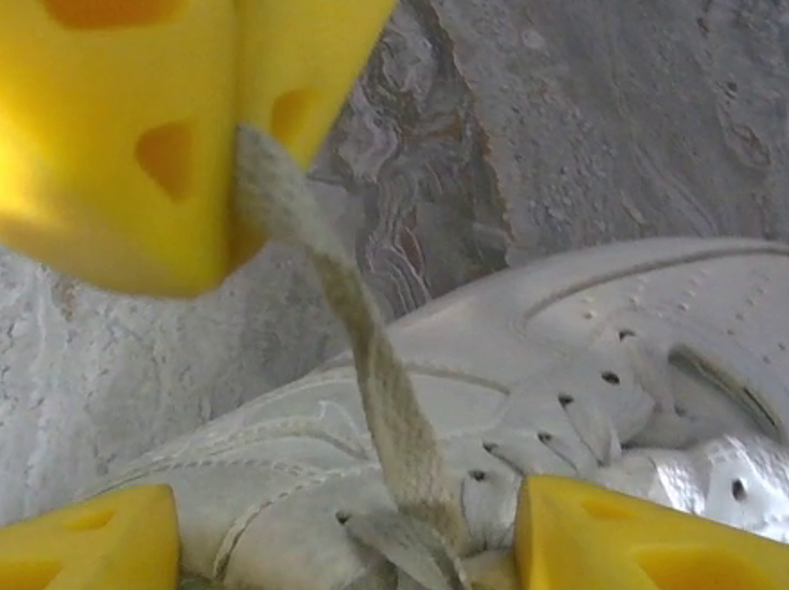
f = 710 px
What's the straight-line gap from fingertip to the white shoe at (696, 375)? About 9.3 cm from the white shoe at (696, 375).
